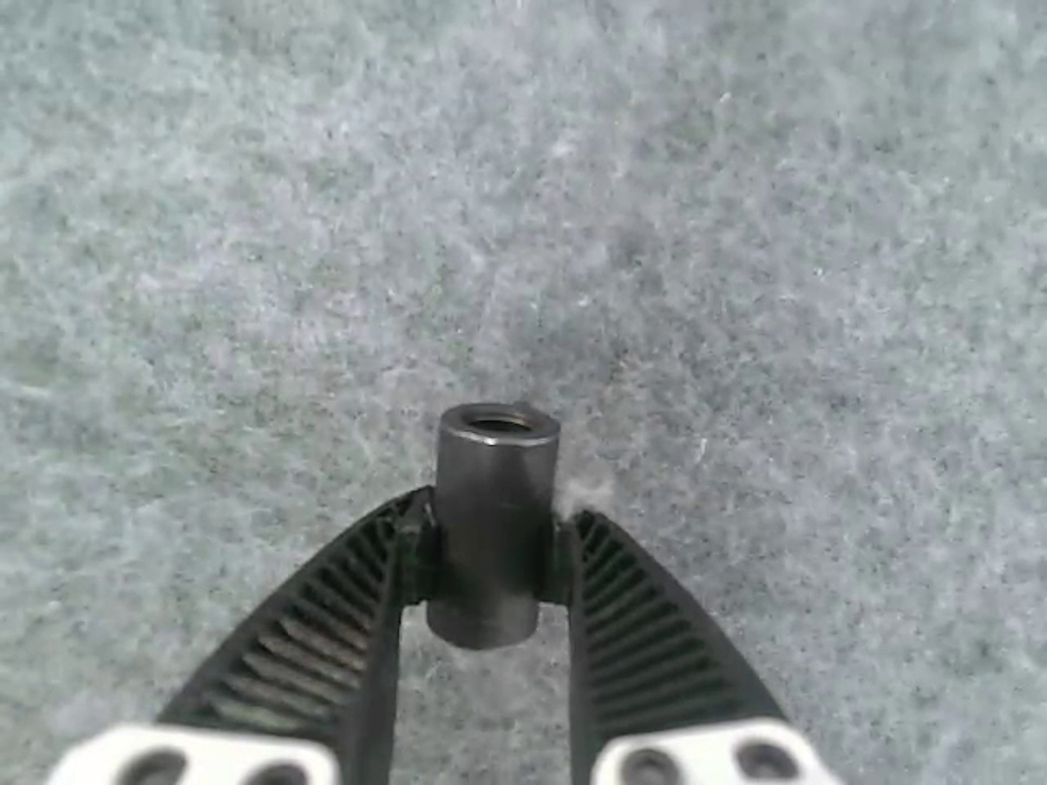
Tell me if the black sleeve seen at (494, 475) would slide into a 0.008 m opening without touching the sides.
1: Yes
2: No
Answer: 2
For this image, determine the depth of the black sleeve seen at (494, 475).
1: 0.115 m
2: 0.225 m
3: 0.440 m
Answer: 1
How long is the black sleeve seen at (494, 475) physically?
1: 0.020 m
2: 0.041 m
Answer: 2
